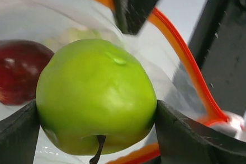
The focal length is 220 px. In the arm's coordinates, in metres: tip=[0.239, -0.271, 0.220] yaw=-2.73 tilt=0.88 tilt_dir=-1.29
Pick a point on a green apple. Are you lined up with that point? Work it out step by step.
Green apple: pixel (95, 85)
Spot straight below the gripper: (98, 102)
Gap right in the image ≈ -0.005 m
Gap up in the image ≈ 0.013 m
Image right, in the arm's axes = (cos(yaw), sin(yaw)) = (cos(-2.73), sin(-2.73)) = (-0.916, -0.400)
Image up, in the arm's axes = (-sin(yaw), cos(yaw)) = (0.400, -0.916)
Move = gap right × image right + gap up × image up = -0.005 × (-0.916, -0.400) + 0.013 × (0.400, -0.916) = (0.010, -0.010) m
Goal = tip + move = (0.239, -0.271) + (0.010, -0.010) = (0.249, -0.281) m
Length of the move = √(0.010² + (-0.010)²) = 0.014 m
Lined up (within 0.02 m)? 0.014 < 0.02, so yes
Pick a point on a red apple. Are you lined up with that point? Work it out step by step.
Red apple: pixel (9, 70)
Spot straight below the gripper: (98, 102)
Gap right in the image ≈ -0.076 m
Gap up in the image ≈ 0.023 m
Image right, in the arm's axes = (cos(yaw), sin(yaw)) = (cos(-2.73), sin(-2.73)) = (-0.916, -0.400)
Image up, in the arm's axes = (-sin(yaw), cos(yaw)) = (0.400, -0.916)
Move = gap right × image right + gap up × image up = -0.076 × (-0.916, -0.400) + 0.023 × (0.400, -0.916) = (0.079, 0.009) m
Goal = tip + move = (0.239, -0.271) + (0.079, 0.009) = (0.318, -0.262) m
Length of the move = √(0.079² + 0.009²) = 0.080 m
Lined up (within 0.02 m)? 0.080 ≥ 0.02, so no
